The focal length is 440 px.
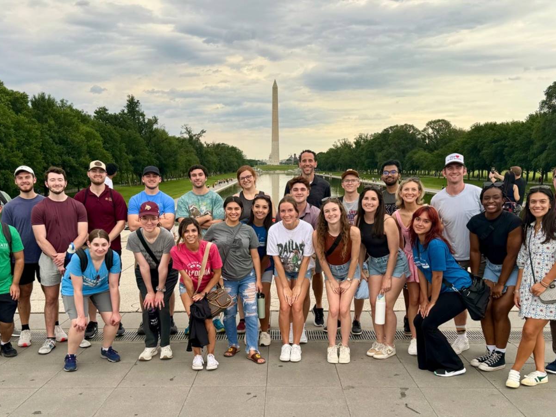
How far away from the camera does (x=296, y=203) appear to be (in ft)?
18.3

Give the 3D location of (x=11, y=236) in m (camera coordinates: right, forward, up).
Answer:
(-3.05, 4.89, -0.32)

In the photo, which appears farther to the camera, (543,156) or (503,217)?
(543,156)

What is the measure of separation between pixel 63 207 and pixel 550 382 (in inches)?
217

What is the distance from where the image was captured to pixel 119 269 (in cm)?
500

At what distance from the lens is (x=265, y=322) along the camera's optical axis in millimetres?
5549

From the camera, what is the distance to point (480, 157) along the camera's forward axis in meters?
66.0

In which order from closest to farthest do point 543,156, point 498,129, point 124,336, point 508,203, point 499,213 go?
point 499,213 < point 124,336 < point 508,203 < point 543,156 < point 498,129

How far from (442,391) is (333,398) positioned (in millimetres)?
1034

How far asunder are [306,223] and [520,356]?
2495 millimetres

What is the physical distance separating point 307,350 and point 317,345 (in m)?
0.23

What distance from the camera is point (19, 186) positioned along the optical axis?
528cm

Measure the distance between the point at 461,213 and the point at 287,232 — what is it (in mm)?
1963

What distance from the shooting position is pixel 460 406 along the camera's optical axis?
3.94 metres

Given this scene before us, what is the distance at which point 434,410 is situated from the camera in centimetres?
387

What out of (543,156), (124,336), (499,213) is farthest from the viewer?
(543,156)

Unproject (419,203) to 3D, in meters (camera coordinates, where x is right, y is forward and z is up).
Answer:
(1.64, 5.32, 0.06)

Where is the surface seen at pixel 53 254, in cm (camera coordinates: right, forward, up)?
(-267, 510, -54)

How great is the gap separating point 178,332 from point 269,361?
1.59m

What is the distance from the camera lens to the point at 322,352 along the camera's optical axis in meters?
5.19

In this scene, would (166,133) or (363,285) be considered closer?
(363,285)

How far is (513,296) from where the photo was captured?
4691 millimetres
